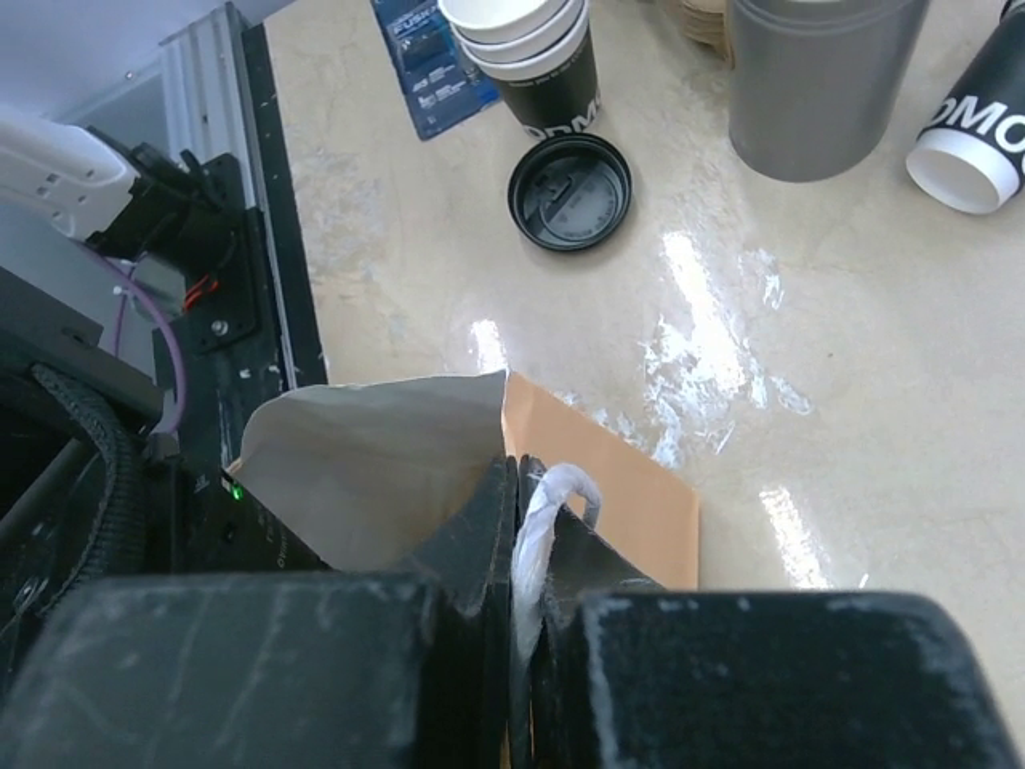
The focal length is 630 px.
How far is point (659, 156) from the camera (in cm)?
47.7
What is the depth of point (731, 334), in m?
0.43
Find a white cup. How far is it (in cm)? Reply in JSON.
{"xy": [556, 28], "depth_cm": 38.6}
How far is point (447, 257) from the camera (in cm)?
51.4
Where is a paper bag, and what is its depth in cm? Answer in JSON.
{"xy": [364, 468], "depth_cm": 26.6}
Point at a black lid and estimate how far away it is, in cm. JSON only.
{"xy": [570, 188], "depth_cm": 47.9}
